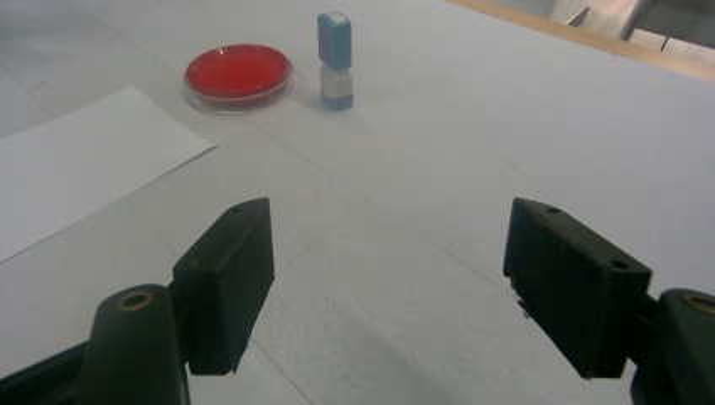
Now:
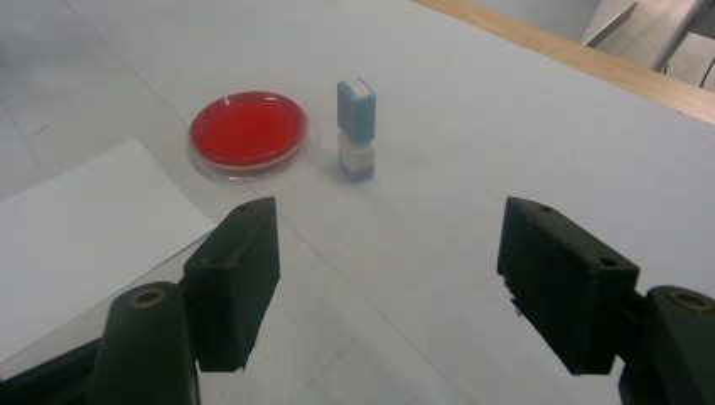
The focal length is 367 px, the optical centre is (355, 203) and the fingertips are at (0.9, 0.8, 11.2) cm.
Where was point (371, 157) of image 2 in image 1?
[350, 85]
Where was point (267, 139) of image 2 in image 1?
[255, 77]
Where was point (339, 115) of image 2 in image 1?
[320, 47]
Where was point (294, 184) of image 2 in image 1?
[281, 114]
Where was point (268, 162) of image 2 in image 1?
[257, 95]
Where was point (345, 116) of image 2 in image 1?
[325, 44]
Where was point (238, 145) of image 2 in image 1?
[230, 83]
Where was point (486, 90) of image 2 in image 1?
[449, 43]
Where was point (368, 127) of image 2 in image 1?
[346, 52]
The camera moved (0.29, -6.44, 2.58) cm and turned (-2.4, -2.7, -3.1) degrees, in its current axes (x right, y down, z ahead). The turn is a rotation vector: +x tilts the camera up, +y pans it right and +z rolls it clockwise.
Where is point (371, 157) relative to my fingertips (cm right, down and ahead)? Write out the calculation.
Match in image 1: (350, 85)
Lens distortion: small
Without the rotation = (350, 85) rotated by (2.4, 2.7, 3.1) degrees = (374, 68)
Shift in y = 68 - 157 = -89 px
Pixels from centre = 68 - 203 = -135 px
Depth = (focal length · move down - pixels from centre · move ahead) / shift = (367 · (-6.44) - (-135) · 2.58) / (-89) = (-2363.48 - (-348.3)) / (-89) = -2015.18 / (-89) = 22.6 cm
Right of the camera = (x - centre x) · depth / focal length = (371 - 355) · 22.6 / 367 = 1.0 cm
Down from the camera = (y - centre y) · depth / focal length = (157 - 203) · 22.6 / 367 = -2.8 cm
Offset = (right, down, depth) - fingertips = (1.0, -2.8, 22.6) - (0.9, 0.8, 11.2) = (0.1, -3.6, 11.4) cm
Would the fingertips close on that exact spot? no
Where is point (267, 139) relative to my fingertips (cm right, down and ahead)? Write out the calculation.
Match in image 1: (255, 77)
Lens distortion: small
Without the rotation = (255, 77) rotated by (2.4, 2.7, 3.1) degrees = (279, 56)
Shift in y = 56 - 139 = -83 px
Pixels from centre = 56 - 203 = -147 px
Depth = (focal length · move down - pixels from centre · move ahead) / shift = (367 · (-6.44) - (-147) · 2.58) / (-83) = (-2363.48 - (-379.26)) / (-83) = -1984.22 / (-83) = 23.9 cm
Right of the camera = (x - centre x) · depth / focal length = (267 - 355) · 23.9 / 367 = -5.7 cm
Down from the camera = (y - centre y) · depth / focal length = (139 - 203) · 23.9 / 367 = -4.2 cm
Offset = (right, down, depth) - fingertips = (-5.7, -4.2, 23.9) - (0.9, 0.8, 11.2) = (-6.6, -5.0, 12.7) cm
Would the fingertips close on that exact spot? no
